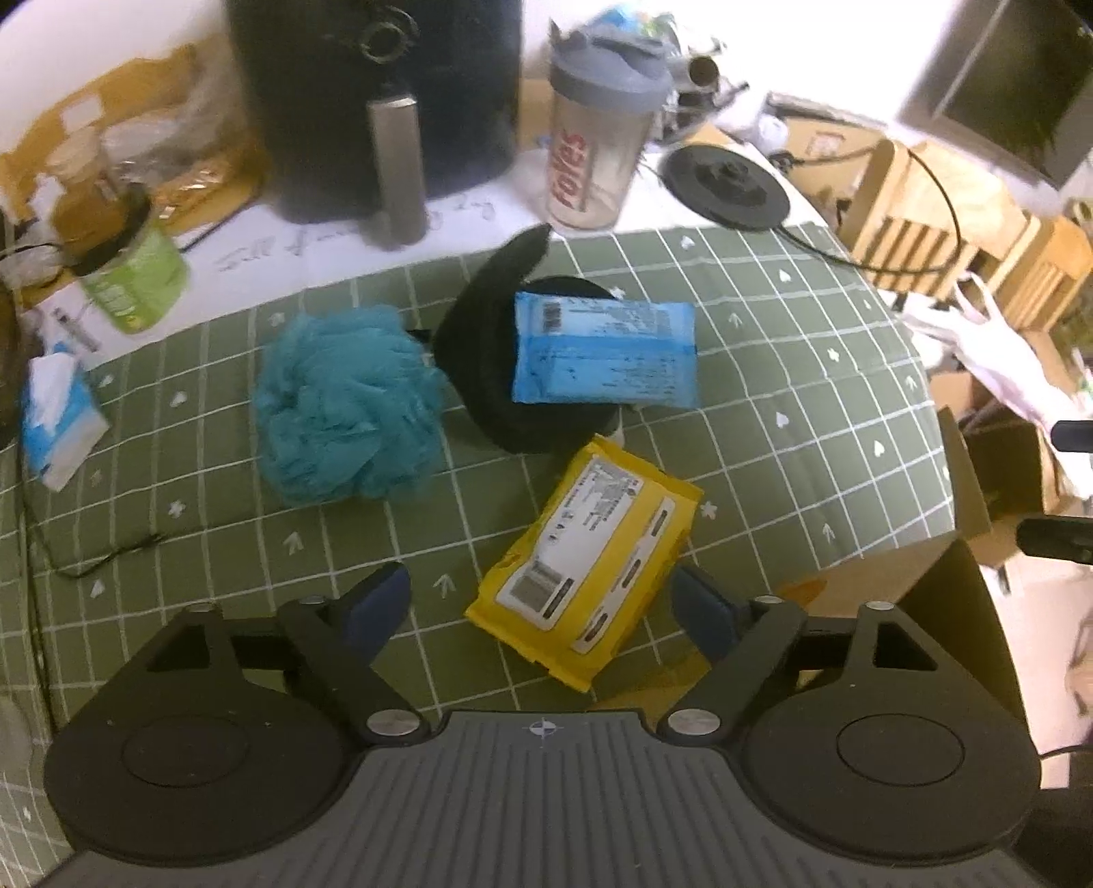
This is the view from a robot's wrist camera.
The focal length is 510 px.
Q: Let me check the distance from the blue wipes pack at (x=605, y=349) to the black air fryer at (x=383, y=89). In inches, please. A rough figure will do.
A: 10
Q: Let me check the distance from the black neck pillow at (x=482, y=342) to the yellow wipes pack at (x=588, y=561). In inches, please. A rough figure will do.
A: 5
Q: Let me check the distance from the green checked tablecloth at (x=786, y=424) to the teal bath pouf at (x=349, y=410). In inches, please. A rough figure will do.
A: 13
